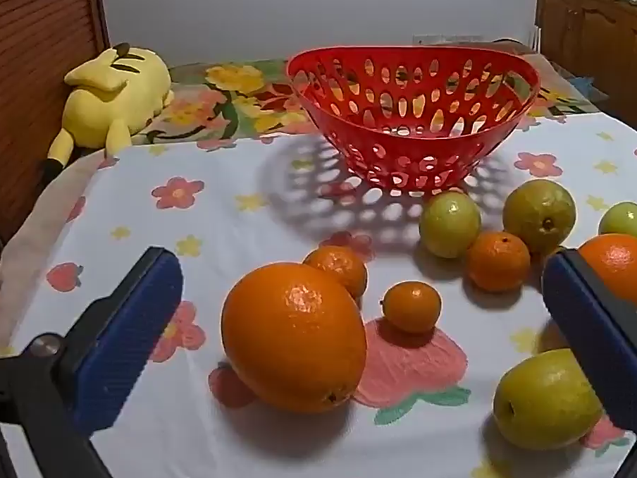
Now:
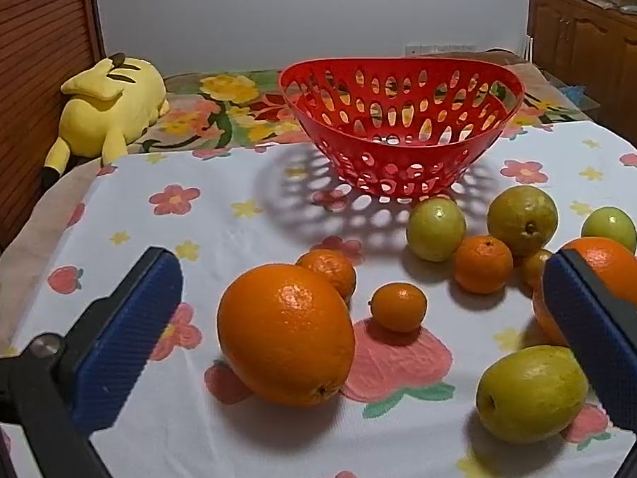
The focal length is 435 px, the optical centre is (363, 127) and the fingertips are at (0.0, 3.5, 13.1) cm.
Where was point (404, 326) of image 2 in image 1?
[417, 327]
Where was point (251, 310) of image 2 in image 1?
[257, 312]
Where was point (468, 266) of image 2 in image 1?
[483, 263]
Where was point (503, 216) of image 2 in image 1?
[520, 212]
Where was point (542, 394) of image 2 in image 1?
[563, 401]
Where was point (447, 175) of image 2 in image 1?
[461, 167]
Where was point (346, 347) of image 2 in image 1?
[356, 351]
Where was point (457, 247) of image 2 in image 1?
[472, 244]
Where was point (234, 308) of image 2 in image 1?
[239, 309]
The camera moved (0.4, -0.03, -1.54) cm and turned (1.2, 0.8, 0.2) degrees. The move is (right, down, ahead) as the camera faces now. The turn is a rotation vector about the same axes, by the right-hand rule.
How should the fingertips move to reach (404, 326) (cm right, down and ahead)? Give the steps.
Match in image 1: (417, 327)
Lens distortion: large, but it has little effect on this depth
Without the rotation = (417, 327) rotated by (-1.2, -0.8, -0.2) degrees = (412, 338)
Parallax in y = 338 - 326 = 12 px
Pixels from centre = 338 - 127 = 211 px
Depth = (focal length * move down - pixels from centre * move ahead) / parallax = (435 * (-0.03) - 211 * (-1.54)) / 12 = (-13.05 - (-324.94)) / 12 = 311.89 / 12 = 26.0 cm
Right of the camera: about 2.7 cm
Down from the camera: about 12.9 cm
Offset = (right, down, depth) - fingertips = (2.7, 12.9, 26.0) - (0.0, 3.5, 13.1) = (2.7, 9.4, 12.9) cm
Between the fingers? no
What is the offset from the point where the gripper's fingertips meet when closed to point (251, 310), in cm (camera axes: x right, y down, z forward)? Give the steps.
Match in image 1: (257, 312)
Lens distortion: large, but it has little effect on this depth
Without the rotation = (257, 312) rotated by (-1.2, -0.8, -0.2) degrees = (250, 324)
Parallax in y = 324 - 310 = 14 px
Pixels from centre = 324 - 127 = 197 px
Depth = (focal length * move down - pixels from centre * move ahead) / parallax = (435 * (-0.03) - 197 * (-1.54)) / 14 = (-13.05 - (-303.38)) / 14 = 290.33 / 14 = 20.7 cm
Right of the camera: about -5.8 cm
Down from the camera: about 9.6 cm
Offset = (right, down, depth) - fingertips = (-5.8, 9.6, 20.7) - (0.0, 3.5, 13.1) = (-5.8, 6.1, 7.6) cm
Between the fingers? no
